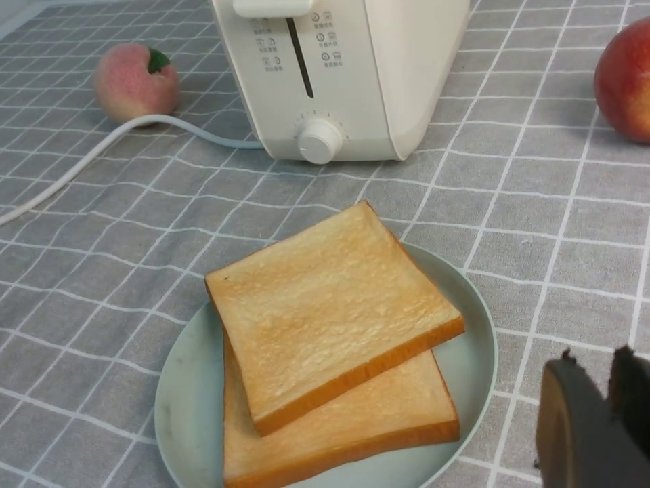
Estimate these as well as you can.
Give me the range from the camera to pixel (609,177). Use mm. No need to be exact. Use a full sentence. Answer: The estimated depth of pixel (609,177) from the camera is 401 mm.
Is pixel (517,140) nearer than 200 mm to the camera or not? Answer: Nope.
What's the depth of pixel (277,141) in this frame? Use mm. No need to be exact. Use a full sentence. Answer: Pixel (277,141) has a depth from the camera of 472 mm.
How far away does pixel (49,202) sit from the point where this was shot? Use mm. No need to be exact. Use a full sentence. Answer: Along the camera's viewing axis, pixel (49,202) is 576 mm out.
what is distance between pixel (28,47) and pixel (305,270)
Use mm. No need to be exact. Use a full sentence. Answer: The distance of pixel (28,47) from pixel (305,270) is about 764 mm.
